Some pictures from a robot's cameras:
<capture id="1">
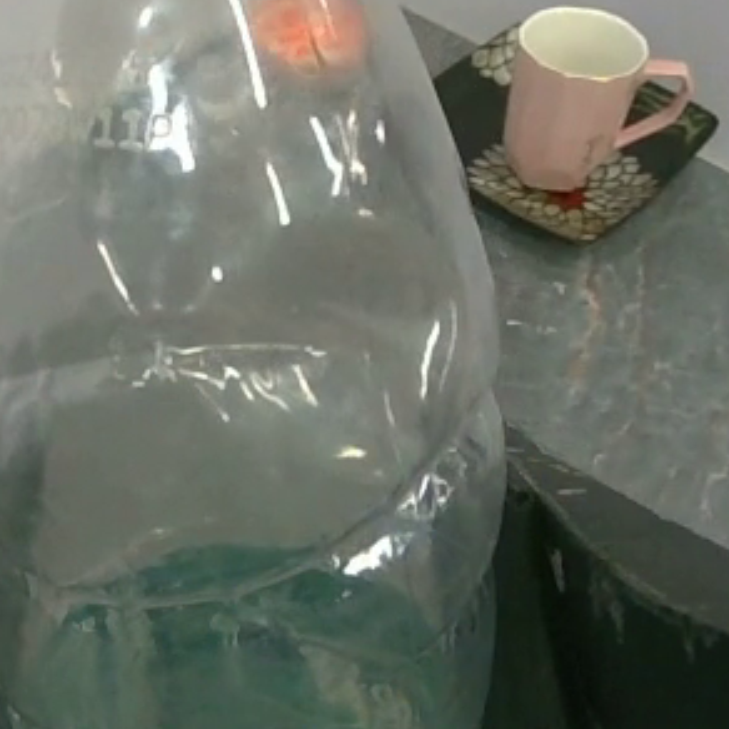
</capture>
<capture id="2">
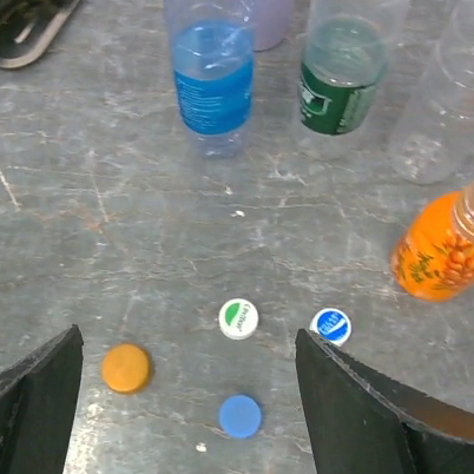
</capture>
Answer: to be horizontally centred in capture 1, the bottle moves right.
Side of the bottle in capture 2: right.
